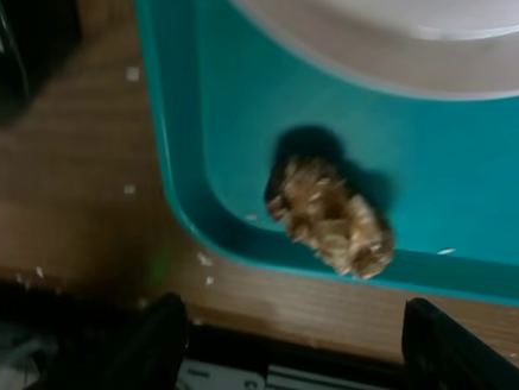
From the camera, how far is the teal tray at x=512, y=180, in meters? I'd estimate 0.166m.
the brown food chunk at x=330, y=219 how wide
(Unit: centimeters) Something like 3.2cm.
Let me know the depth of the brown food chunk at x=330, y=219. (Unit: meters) 0.166m from the camera.
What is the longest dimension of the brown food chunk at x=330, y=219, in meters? I'd say 0.062m.
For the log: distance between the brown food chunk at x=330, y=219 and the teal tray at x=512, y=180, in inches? It's about 3.2in.
